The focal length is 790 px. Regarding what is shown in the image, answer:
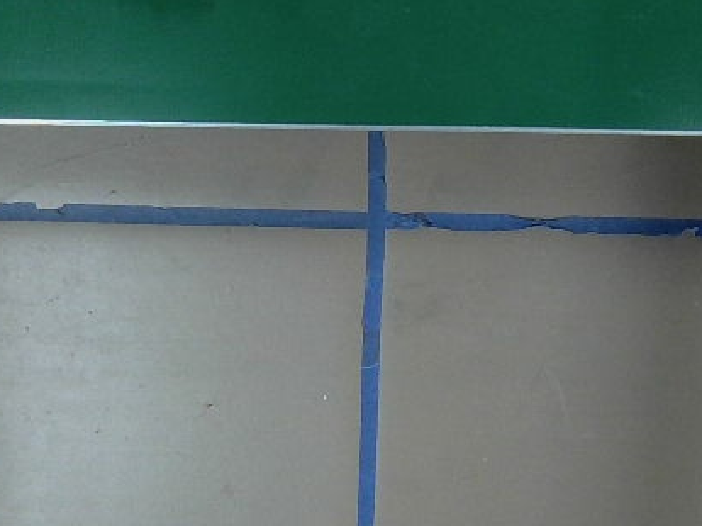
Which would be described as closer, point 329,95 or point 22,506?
point 329,95

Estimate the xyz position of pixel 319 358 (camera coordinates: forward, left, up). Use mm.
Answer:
(456, 18, -56)

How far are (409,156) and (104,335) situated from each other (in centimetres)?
20.2

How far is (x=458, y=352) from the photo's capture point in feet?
1.492

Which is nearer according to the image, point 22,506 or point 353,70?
point 353,70

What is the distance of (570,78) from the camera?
1.190ft

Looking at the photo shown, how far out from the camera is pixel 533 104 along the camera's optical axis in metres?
0.364

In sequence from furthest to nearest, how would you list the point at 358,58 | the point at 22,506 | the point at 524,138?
1. the point at 22,506
2. the point at 524,138
3. the point at 358,58

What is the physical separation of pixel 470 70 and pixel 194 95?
126 mm

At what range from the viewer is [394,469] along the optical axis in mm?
464

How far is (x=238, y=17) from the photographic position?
0.360 meters

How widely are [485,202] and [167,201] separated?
0.586 feet

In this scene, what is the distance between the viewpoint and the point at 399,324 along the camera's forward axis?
1.486 feet

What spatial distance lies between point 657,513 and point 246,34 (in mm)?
359

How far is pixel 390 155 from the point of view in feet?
1.446

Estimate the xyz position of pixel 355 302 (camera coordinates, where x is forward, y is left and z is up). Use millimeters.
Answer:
(451, -2, -23)

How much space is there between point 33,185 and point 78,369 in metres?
0.107

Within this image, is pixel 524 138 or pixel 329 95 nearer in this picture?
pixel 329 95

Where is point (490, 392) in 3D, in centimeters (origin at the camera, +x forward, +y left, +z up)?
(45.8, -8.2, -7.6)

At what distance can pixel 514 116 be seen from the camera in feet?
1.195

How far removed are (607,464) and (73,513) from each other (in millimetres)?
320

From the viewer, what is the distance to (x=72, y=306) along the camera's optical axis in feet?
1.483

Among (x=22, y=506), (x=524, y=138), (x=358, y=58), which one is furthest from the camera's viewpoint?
(x=22, y=506)
